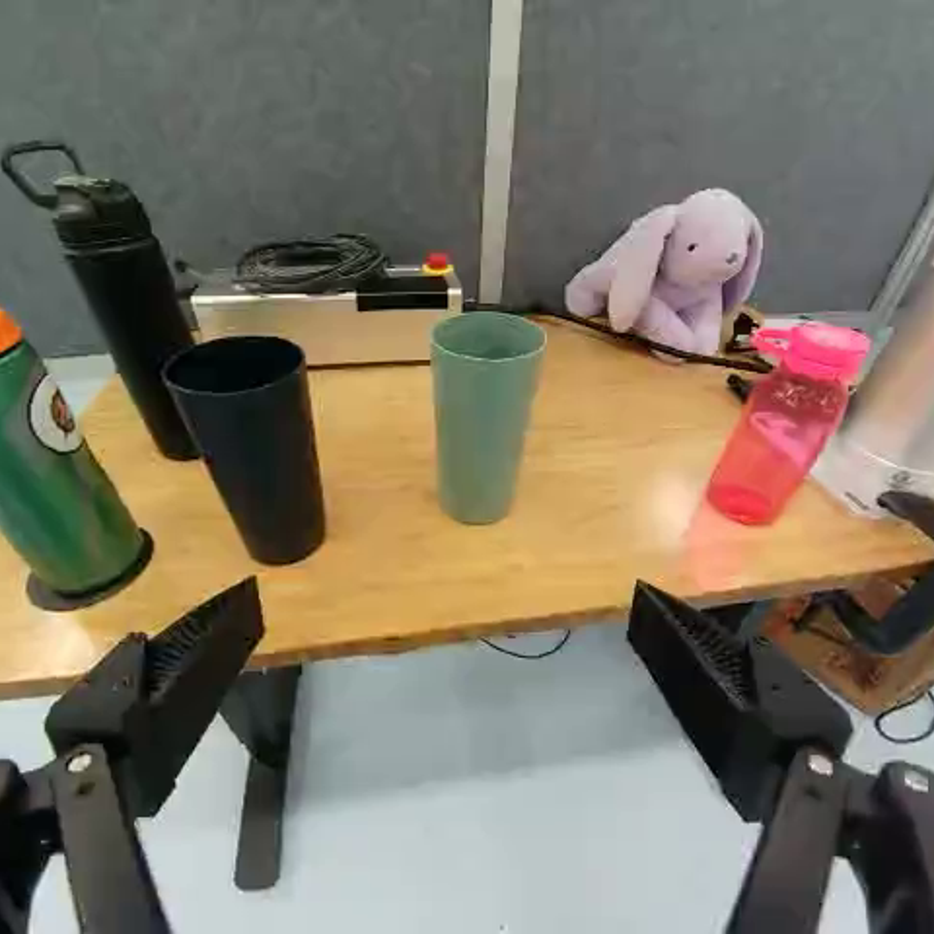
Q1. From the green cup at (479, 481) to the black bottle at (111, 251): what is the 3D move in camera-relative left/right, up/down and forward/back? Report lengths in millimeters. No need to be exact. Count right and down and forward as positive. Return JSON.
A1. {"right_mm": -292, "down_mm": -182, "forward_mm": -24}

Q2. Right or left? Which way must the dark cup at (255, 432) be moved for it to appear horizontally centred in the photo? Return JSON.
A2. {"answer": "right"}

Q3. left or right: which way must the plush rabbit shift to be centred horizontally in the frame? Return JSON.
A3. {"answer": "left"}

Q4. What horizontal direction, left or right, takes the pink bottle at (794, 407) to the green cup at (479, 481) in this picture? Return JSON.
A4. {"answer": "left"}

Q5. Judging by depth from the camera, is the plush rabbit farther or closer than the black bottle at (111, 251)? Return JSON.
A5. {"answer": "farther"}

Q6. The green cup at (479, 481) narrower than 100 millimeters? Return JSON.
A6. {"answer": true}

